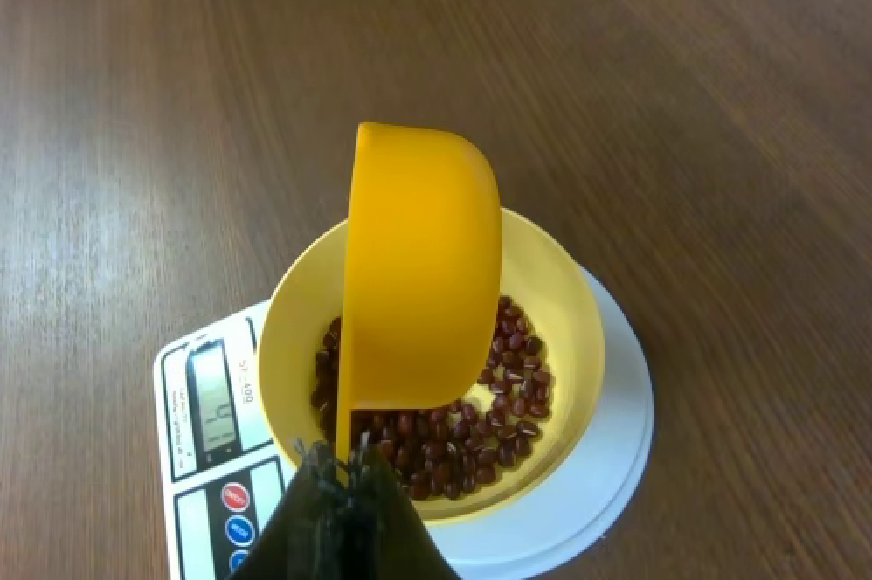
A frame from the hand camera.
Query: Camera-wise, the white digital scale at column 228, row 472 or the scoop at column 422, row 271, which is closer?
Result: The scoop
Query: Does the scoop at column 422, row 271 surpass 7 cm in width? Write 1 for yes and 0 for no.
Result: 0
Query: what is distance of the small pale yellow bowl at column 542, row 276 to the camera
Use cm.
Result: Around 21.1 cm
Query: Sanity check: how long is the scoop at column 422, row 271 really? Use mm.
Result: Around 56 mm
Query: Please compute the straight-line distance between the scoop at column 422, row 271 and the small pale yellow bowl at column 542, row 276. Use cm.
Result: Around 12.4 cm
